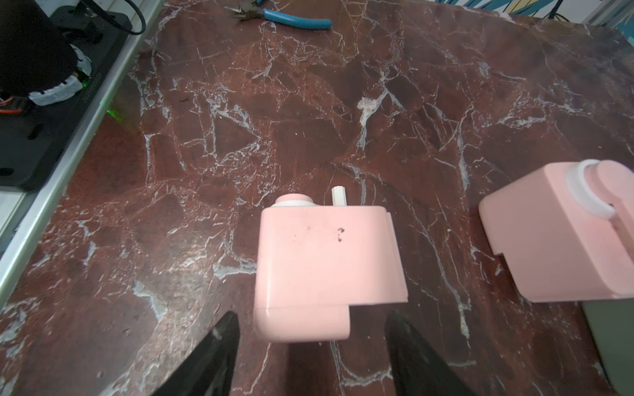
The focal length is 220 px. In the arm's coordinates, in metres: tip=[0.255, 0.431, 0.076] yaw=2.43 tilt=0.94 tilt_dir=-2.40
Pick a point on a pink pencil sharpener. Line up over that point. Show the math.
Pink pencil sharpener: at (326, 253)
Going straight down, the gripper lands at: (310, 321)
Error right in the image ≈ 0.008 m
Error up in the image ≈ 0.029 m
Image right, in the arm's axes = (cos(yaw), sin(yaw)) = (cos(2.43), sin(2.43)) = (-0.757, 0.653)
Image up, in the arm's axes = (-sin(yaw), cos(yaw)) = (-0.653, -0.757)
Move = error right × image right + error up × image up = 0.008 × (-0.757, 0.653) + 0.029 × (-0.653, -0.757) = (-0.025, -0.017) m
Goal = tip + move = (0.255, 0.431) + (-0.025, -0.017) = (0.230, 0.414) m
Distance to move = √((-0.025)² + (-0.017)²) = 0.030 m
Lined up before the move (within 0.02 m)? 0.030 ≥ 0.02, so no
